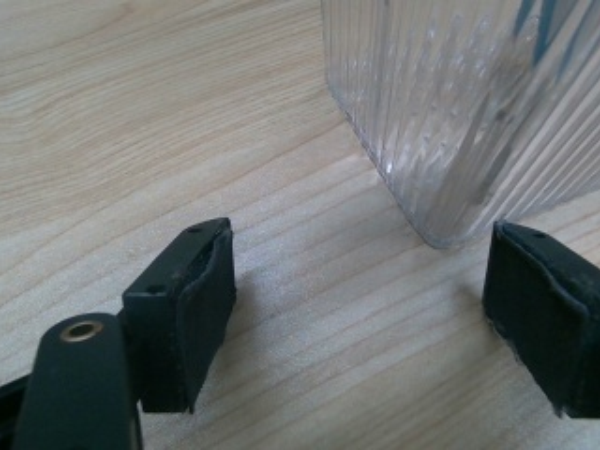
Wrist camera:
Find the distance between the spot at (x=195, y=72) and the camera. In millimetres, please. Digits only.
194
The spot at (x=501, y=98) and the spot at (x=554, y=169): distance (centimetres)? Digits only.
4.1
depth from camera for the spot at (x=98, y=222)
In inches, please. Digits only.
6.2
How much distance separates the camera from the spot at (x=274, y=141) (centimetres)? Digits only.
17.1
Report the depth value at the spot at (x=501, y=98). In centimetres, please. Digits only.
8.4
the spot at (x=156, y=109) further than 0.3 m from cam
no
